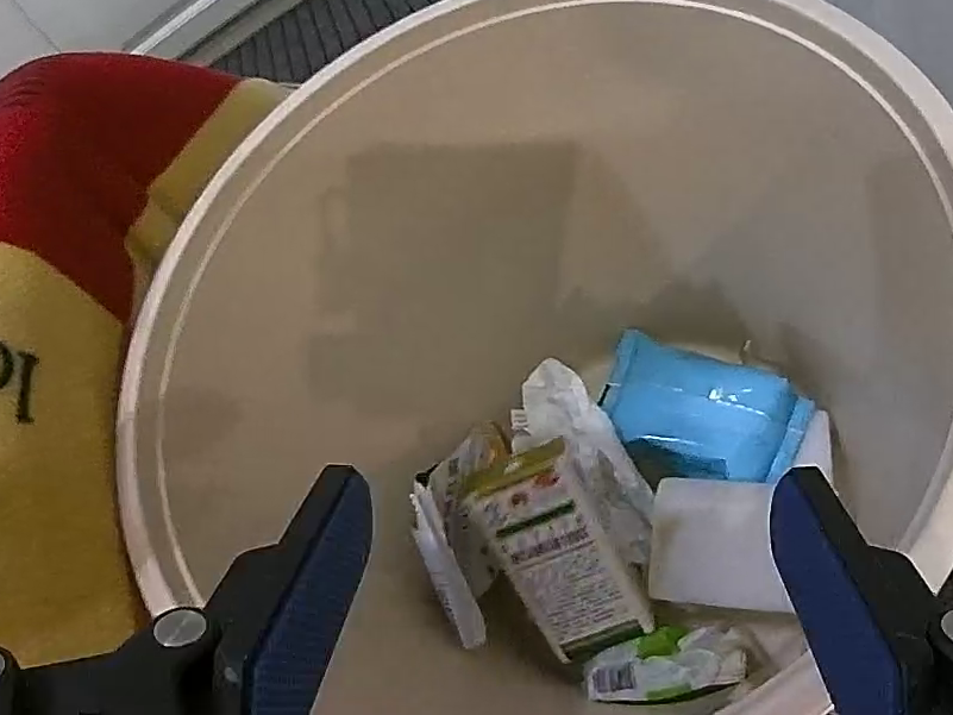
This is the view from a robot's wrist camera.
Operator: Would a gripper entering from the right border of the photo reach the blue packet at (703, 420) sooner than one entering from the left border?
Robot: yes
Operator: Suppose the robot wants the white box at (715, 539) dead centre in its view. Should it rotate the camera right or left?
Robot: right
